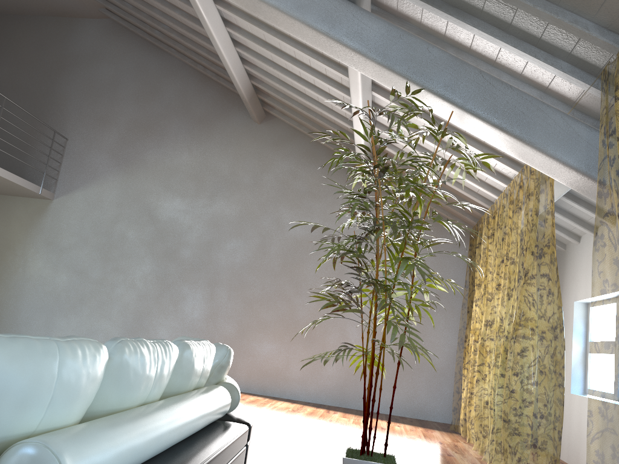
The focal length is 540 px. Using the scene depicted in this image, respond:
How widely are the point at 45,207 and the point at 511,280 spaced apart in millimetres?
15365

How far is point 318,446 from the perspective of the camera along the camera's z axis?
4463 millimetres

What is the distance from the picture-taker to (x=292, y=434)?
488 centimetres

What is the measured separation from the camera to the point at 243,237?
8166mm

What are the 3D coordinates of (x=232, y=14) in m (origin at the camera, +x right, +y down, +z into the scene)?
(-0.83, -2.34, 5.77)

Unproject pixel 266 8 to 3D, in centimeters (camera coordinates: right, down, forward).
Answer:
(-32, -163, 391)

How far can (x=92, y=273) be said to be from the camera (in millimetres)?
8323

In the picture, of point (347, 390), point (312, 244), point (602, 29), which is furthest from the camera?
point (312, 244)

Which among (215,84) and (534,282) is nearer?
(215,84)

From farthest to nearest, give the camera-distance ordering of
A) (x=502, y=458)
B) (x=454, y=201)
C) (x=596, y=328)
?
(x=502, y=458) → (x=596, y=328) → (x=454, y=201)

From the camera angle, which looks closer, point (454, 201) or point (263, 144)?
point (454, 201)

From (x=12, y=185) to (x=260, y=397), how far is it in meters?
4.81

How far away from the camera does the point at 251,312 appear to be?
25.9ft

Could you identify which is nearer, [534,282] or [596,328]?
[596,328]

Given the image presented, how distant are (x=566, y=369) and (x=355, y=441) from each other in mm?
2435

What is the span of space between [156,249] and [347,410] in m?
3.73

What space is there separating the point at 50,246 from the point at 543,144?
762 cm

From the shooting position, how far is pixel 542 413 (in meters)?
13.8

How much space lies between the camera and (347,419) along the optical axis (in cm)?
632

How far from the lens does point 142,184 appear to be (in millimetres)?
8542

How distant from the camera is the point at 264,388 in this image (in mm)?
7649

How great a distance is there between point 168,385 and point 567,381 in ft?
16.7

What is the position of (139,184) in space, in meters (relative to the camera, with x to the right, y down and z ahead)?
(-2.70, -0.76, 8.55)
